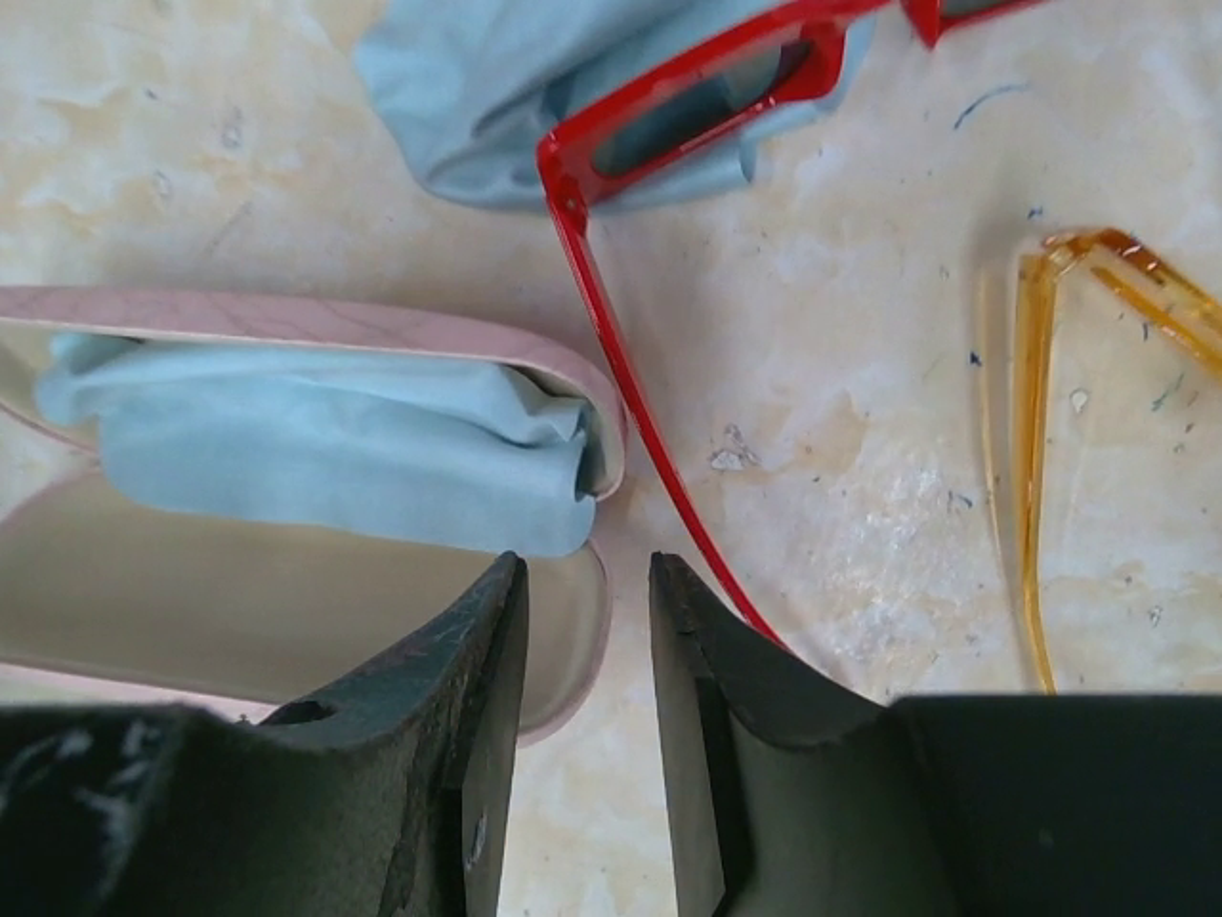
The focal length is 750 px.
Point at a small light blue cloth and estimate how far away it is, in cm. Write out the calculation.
Position in the image: (430, 449)
Endpoints: (43, 414), (581, 465)
Span in pixels = sqrt((581 - 43)**2 + (465 - 414)**2) = 540 px
True span ~ 12.9 cm
Depth = focal length * true span / span in pixels = 750 * 12.9 / 540 = 17.9 cm
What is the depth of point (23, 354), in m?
0.176
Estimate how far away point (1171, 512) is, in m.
0.177
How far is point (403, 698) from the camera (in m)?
0.078
